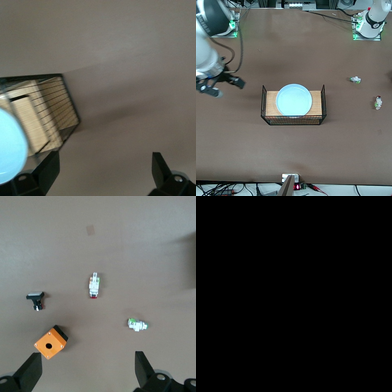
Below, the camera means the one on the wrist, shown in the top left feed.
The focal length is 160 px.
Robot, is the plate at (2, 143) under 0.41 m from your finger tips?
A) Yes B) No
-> A) Yes
